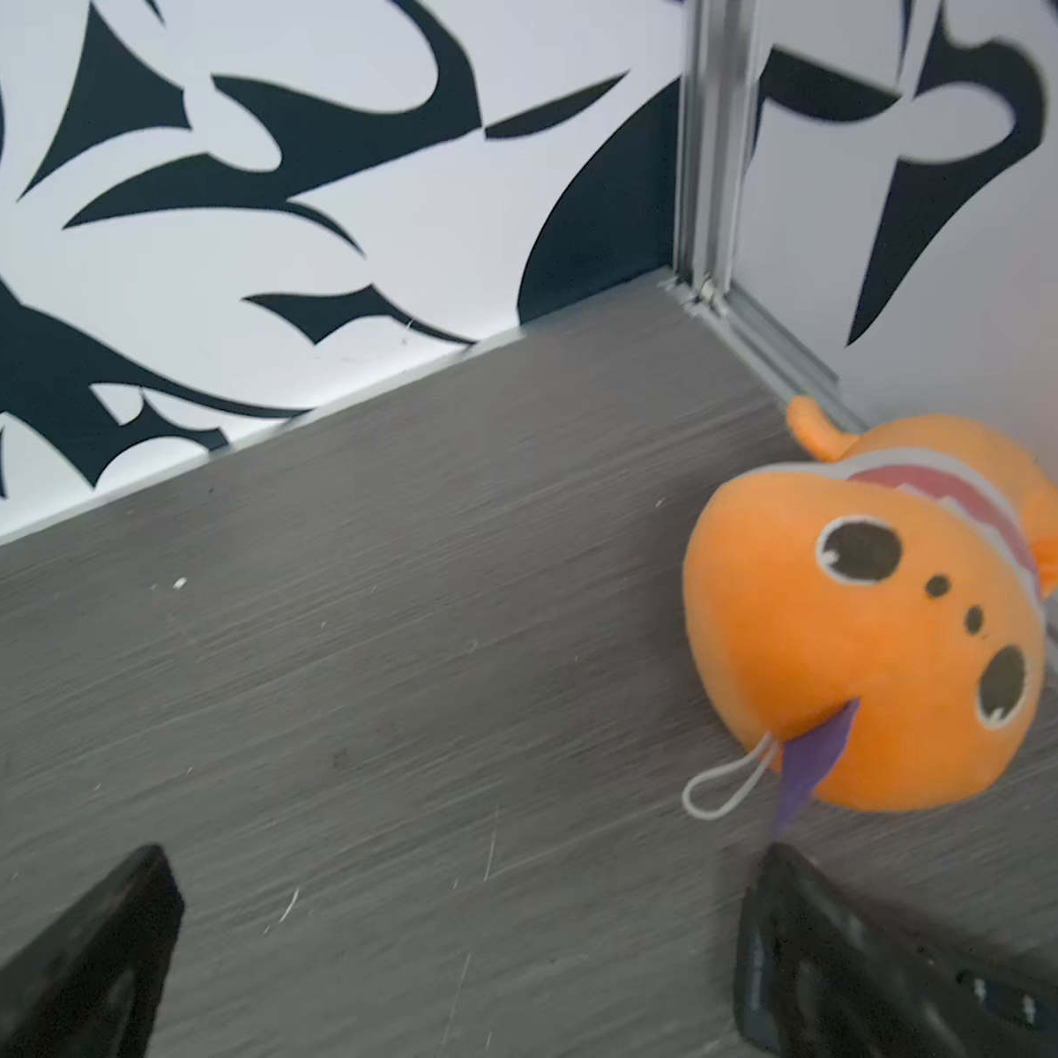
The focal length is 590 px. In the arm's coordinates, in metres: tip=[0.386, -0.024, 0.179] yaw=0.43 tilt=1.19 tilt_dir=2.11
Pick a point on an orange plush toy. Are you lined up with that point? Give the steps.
Orange plush toy: at (868, 623)
Going straight down, the gripper lands at: (603, 990)
Offset right in the picture ~ 0.099 m
Offset up in the picture ~ 0.074 m
Picture right, in the arm's axes = (cos(yaw), sin(yaw)) = (cos(0.43), sin(0.43)) = (0.909, 0.417)
Picture up, in the arm's axes = (-sin(yaw), cos(yaw)) = (-0.417, 0.909)
Move = offset right * picture right + offset up * picture up = 0.099 * (0.909, 0.417) + 0.074 * (-0.417, 0.909) = (0.059, 0.109) m
Target = tip + move = (0.386, -0.024) + (0.059, 0.109) = (0.445, 0.085) m
Length of the move = sqrt(0.059**2 + 0.109**2) = 0.124 m
Lined up (within 0.02 m)? 0.124 >= 0.02, so no
